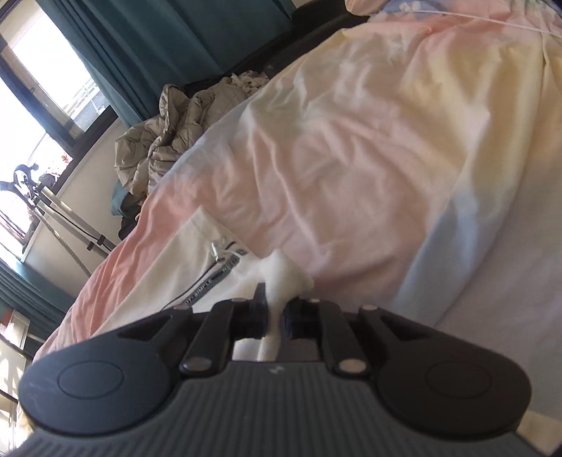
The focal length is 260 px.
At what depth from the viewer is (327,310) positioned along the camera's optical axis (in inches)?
3.50

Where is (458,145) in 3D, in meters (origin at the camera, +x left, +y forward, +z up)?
(-0.159, 0.179, 0.070)

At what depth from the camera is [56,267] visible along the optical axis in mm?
1260

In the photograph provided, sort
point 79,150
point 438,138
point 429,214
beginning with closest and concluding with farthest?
1. point 429,214
2. point 438,138
3. point 79,150

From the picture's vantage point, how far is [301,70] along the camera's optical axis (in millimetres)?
401

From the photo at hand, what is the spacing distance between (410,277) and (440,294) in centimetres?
2.2

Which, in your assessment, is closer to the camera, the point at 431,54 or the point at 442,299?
the point at 442,299

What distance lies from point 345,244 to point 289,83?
345 mm

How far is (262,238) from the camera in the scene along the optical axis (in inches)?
10.36

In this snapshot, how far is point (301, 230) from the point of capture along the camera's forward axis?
0.231m

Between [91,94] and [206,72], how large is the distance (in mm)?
727

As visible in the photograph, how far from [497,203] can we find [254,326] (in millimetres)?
166

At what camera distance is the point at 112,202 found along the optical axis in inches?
44.60

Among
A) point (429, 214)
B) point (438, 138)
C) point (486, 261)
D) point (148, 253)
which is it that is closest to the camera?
point (486, 261)

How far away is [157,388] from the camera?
0.044 metres

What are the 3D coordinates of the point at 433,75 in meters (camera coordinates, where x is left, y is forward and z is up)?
(-0.189, 0.232, 0.180)

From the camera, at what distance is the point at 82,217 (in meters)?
1.241

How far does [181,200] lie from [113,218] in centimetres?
126.8

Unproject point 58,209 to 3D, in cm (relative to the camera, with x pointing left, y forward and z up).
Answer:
(99.4, 89.4, 7.6)

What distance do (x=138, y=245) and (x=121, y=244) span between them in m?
0.080

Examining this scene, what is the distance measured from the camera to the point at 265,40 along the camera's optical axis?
1.284 metres

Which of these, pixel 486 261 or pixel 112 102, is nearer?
pixel 486 261

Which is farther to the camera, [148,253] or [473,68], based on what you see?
[148,253]
